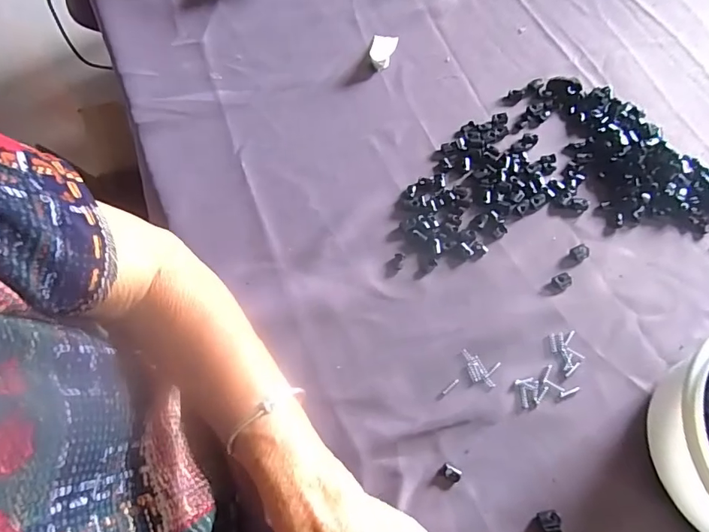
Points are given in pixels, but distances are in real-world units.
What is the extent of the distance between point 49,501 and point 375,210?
1.042 feet

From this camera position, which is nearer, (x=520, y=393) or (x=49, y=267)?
(x=49, y=267)

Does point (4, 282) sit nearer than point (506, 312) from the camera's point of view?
Yes

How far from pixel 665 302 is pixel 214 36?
52.7 centimetres

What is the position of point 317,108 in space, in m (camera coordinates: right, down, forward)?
(-0.039, -0.165, 0.491)

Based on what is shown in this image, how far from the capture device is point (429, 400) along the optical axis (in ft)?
1.19

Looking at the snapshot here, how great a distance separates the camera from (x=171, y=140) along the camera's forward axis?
470mm

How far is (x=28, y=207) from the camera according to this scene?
21.8 cm

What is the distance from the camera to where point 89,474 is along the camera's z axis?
24.3cm

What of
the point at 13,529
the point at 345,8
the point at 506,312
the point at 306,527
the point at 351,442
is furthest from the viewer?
the point at 345,8

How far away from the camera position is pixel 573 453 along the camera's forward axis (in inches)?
13.66

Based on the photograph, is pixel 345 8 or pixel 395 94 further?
pixel 345 8

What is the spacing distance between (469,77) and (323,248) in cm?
25.4

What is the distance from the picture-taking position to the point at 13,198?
0.21m

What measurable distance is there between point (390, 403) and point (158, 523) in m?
0.17

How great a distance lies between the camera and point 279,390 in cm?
28.3

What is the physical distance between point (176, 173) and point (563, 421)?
40.2cm

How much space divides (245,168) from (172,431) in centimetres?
24.3

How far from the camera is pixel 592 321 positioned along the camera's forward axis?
38.8 centimetres

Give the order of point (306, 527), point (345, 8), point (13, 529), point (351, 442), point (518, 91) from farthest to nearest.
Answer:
point (345, 8) → point (518, 91) → point (351, 442) → point (306, 527) → point (13, 529)

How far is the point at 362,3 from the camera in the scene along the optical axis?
1.825 feet

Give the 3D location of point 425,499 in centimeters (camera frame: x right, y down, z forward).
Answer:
(5.1, 16.7, 33.6)

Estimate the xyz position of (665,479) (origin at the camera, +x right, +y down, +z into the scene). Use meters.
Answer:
(0.221, 0.151, 0.333)
